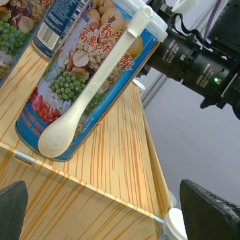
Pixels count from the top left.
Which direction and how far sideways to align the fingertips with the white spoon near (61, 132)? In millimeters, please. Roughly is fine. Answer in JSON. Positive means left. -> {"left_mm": 32}
